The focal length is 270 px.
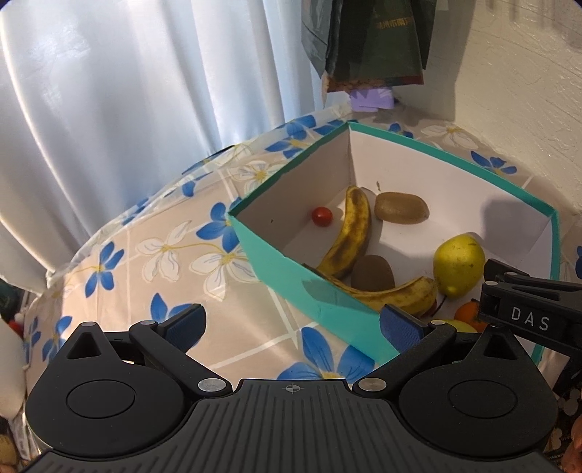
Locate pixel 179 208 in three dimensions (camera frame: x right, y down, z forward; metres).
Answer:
(-0.191, -0.055, 0.438)

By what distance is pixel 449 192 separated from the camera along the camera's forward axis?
291 mm

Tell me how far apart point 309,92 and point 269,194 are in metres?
0.432

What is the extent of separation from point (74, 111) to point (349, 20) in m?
0.458

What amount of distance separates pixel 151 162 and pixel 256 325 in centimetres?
40.6

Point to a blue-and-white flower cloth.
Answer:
[164,255]

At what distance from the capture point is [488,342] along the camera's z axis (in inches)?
2.79

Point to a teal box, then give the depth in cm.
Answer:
(276, 251), 21.1 cm

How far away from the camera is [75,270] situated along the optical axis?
0.397m

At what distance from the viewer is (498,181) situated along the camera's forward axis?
0.751 ft

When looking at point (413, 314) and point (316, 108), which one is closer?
point (413, 314)

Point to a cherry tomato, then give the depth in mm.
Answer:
[322,215], 349 mm

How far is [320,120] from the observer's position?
0.532 m

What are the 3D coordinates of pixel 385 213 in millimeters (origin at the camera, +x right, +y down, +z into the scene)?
(118, -34, 330)

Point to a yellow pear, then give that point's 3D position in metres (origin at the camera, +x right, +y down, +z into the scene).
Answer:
(458, 264), at (0.168, 0.024, 0.237)

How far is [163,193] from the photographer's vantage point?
48.5cm

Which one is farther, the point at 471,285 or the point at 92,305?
the point at 92,305

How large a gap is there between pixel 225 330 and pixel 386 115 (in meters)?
0.532

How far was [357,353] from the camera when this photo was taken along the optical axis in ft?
0.829

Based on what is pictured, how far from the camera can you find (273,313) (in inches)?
11.71

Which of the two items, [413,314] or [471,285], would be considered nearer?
[413,314]
